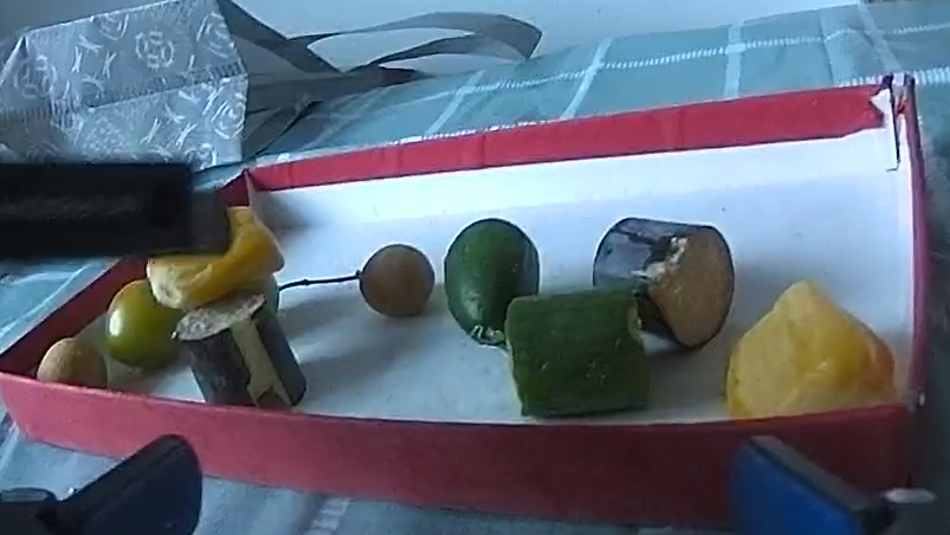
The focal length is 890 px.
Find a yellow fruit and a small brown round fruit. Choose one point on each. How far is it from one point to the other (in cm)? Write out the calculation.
Yellow fruit: at (809, 356), depth: about 18.5 cm
Small brown round fruit: at (395, 282), depth: about 30.8 cm
Offset in the image plane: about 10.2 cm
Depth offset = 30.8 - 18.5 = 12.3 cm
Straight-line distance = sqrt(offset in the image plane^2 + depth offset^2) = sqrt(10.2^2 + 12.3^2) = 16.0 cm
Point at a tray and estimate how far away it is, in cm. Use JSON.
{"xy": [809, 180], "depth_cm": 31.6}
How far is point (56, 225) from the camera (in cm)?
14.7
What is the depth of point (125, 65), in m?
0.57
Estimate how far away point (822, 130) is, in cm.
31.2
